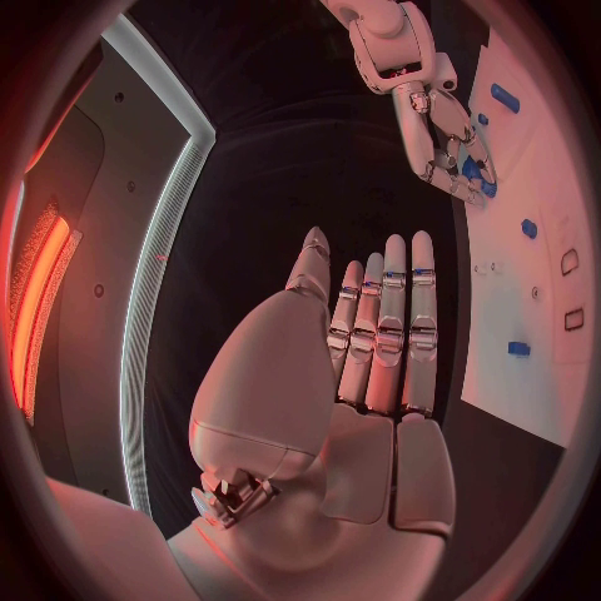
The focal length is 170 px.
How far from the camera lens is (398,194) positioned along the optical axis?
51.1 cm

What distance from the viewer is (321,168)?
2.142 ft

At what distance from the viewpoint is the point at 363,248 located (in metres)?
0.52

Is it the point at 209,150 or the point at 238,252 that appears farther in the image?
the point at 209,150

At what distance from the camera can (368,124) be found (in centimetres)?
62.3

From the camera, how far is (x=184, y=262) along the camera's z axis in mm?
848

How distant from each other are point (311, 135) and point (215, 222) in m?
0.62

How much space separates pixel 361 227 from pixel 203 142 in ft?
4.47

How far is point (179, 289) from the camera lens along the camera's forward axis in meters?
0.81

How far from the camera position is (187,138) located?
89.7 cm

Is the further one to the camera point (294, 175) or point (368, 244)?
point (294, 175)

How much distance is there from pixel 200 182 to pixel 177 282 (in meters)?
0.63

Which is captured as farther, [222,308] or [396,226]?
[222,308]

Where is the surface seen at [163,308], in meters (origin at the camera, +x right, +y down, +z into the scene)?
(-0.863, 0.039, 0.852)

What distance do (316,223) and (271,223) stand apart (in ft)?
0.65

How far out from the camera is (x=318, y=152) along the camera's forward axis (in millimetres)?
680

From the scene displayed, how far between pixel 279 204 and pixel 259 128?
0.67 metres

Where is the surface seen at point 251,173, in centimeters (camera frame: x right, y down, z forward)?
(-28.1, -55.1, 80.4)

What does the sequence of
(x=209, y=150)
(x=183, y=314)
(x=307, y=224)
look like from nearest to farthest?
(x=307, y=224) → (x=183, y=314) → (x=209, y=150)

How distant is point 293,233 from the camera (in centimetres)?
62.6

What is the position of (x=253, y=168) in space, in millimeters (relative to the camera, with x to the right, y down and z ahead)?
(-271, -580, 810)

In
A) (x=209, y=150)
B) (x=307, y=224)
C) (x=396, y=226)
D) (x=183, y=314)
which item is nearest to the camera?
(x=396, y=226)

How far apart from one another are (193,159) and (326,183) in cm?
109.2
